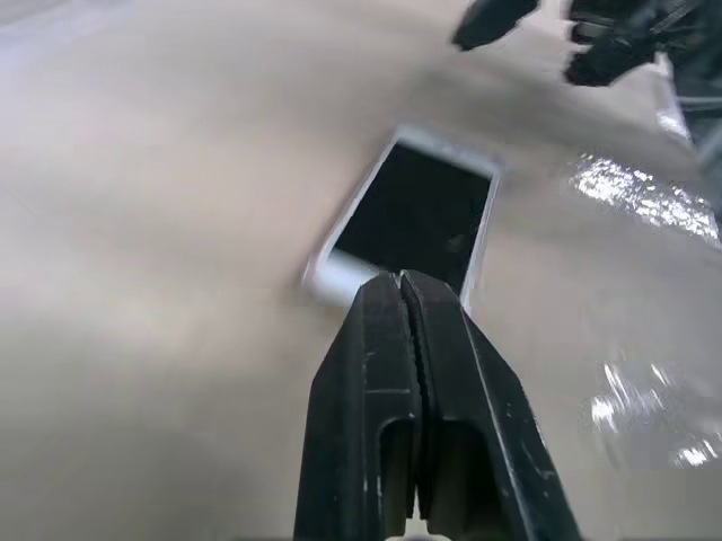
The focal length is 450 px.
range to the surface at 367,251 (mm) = 161
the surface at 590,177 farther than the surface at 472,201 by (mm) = 39
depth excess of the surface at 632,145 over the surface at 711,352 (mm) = 103
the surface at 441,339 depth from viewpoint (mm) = 67
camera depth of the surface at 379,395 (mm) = 59
